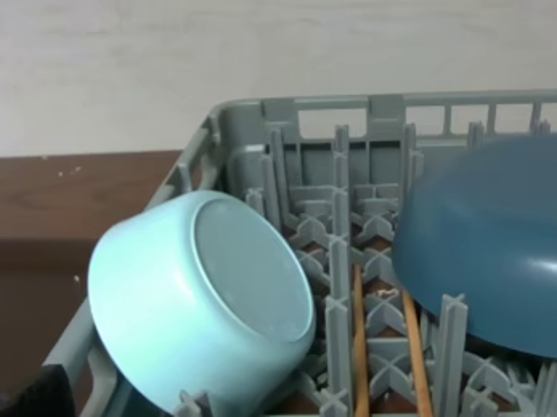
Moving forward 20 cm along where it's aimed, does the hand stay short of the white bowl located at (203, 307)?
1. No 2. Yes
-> 1.
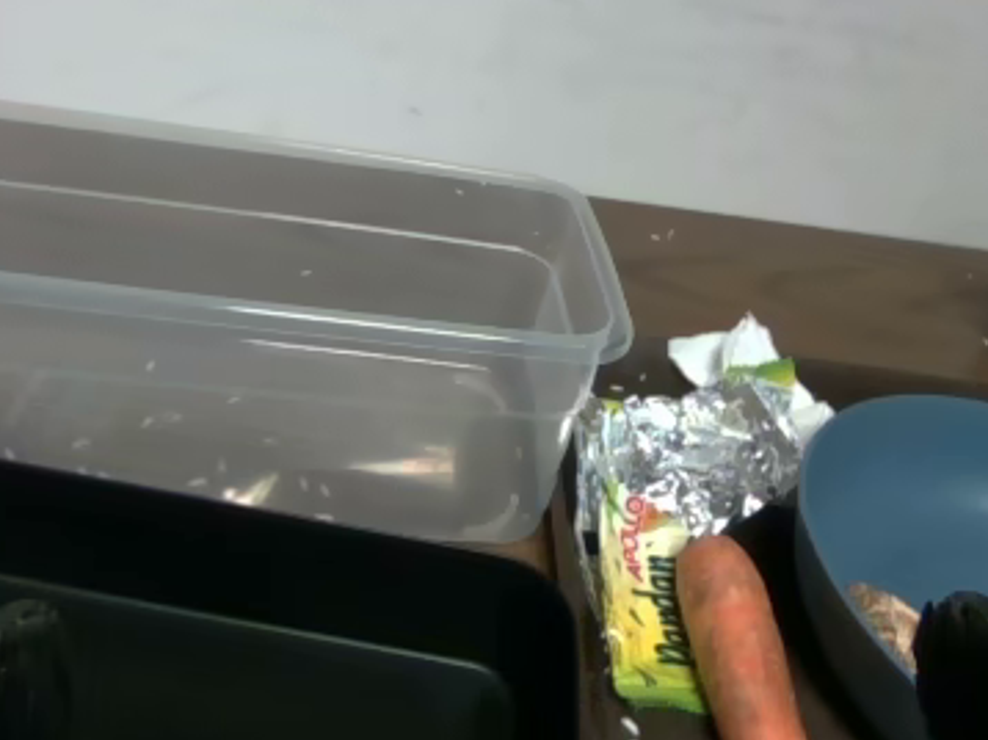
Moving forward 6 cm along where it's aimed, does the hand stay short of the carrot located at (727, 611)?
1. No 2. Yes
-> 2.
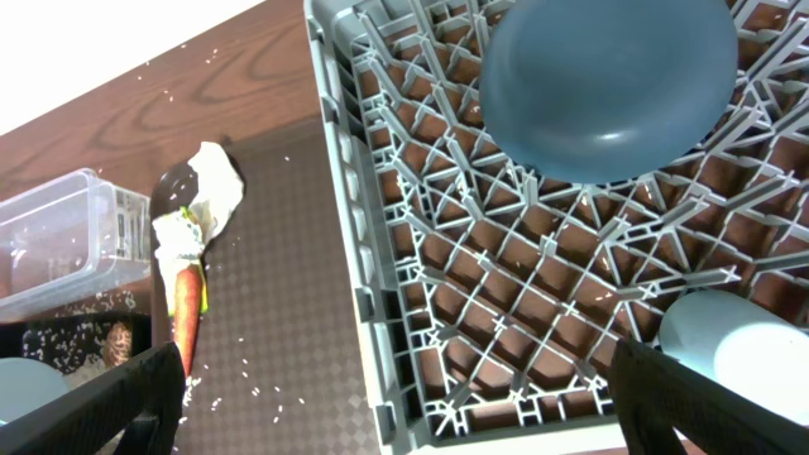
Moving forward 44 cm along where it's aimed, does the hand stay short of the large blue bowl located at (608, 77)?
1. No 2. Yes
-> 1.
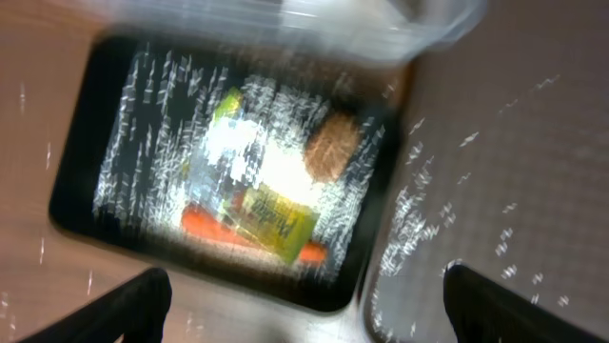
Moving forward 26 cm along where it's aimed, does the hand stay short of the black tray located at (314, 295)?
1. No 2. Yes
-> 1.
